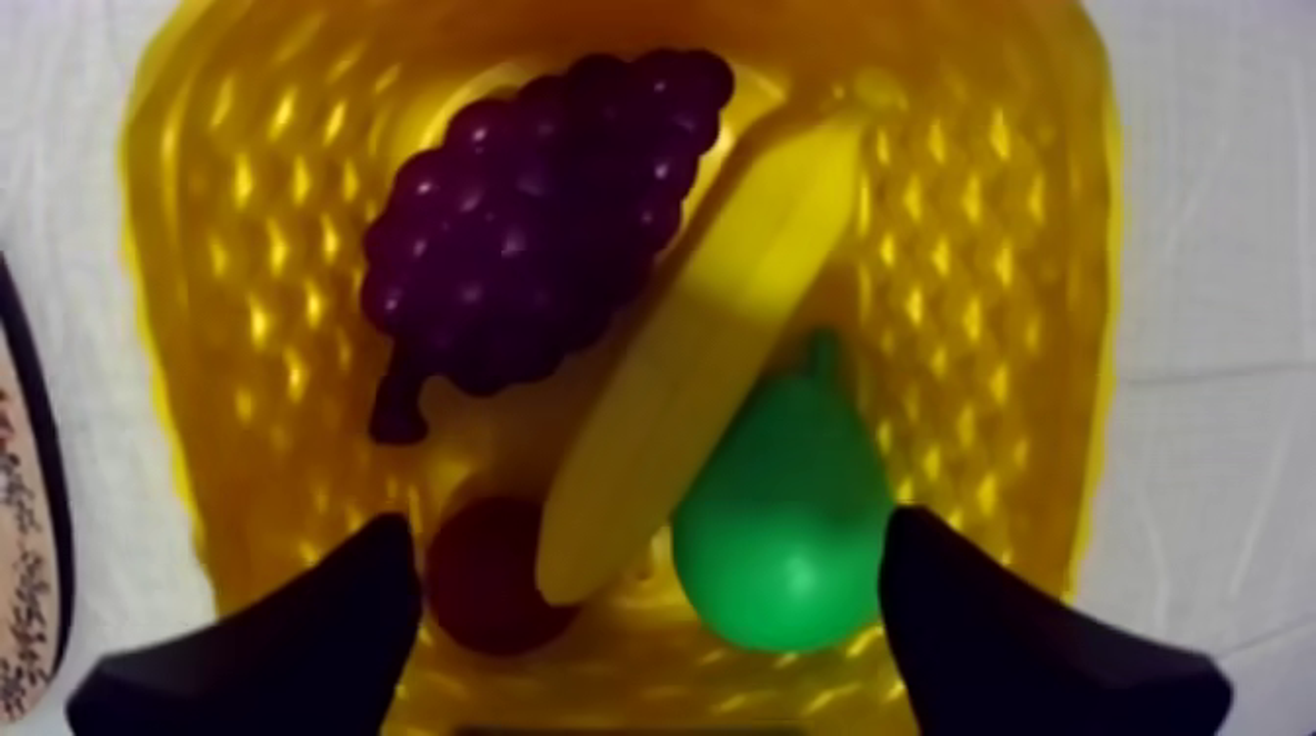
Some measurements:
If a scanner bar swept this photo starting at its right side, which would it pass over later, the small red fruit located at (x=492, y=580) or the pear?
the small red fruit
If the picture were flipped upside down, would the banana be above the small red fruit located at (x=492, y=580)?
no
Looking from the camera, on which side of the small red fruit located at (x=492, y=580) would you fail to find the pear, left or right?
left
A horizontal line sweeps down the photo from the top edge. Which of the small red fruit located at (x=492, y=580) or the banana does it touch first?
the banana
